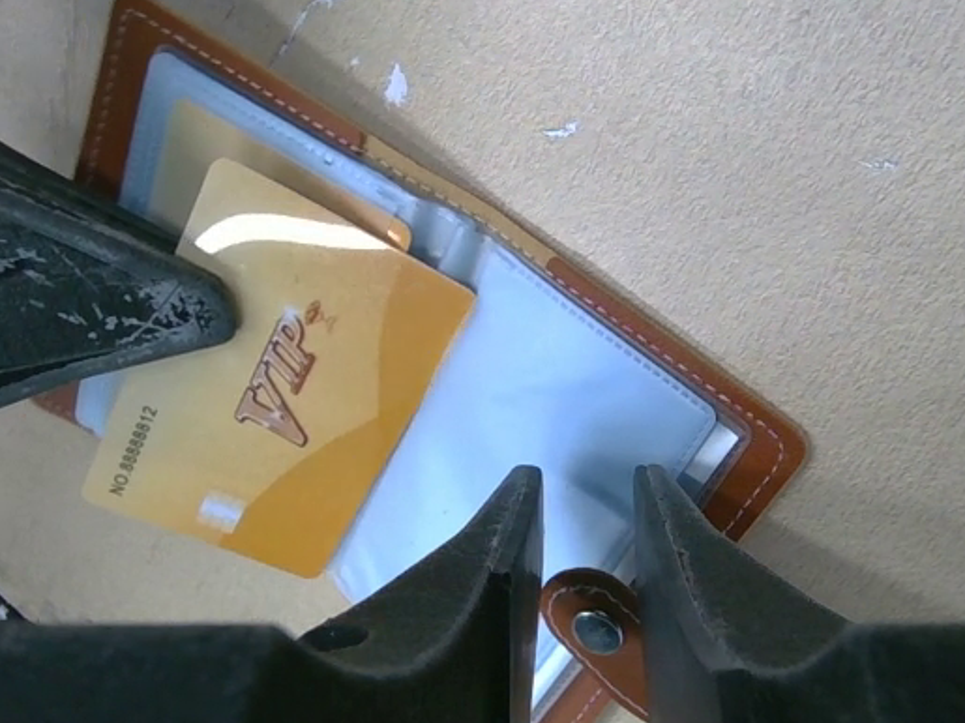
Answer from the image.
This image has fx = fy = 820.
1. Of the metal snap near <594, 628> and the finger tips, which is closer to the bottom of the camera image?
the metal snap near <594, 628>
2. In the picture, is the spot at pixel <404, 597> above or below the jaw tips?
below
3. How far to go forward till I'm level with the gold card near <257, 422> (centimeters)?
2.1 cm
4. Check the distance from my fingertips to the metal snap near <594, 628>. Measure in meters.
0.028 m
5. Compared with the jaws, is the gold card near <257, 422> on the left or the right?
left
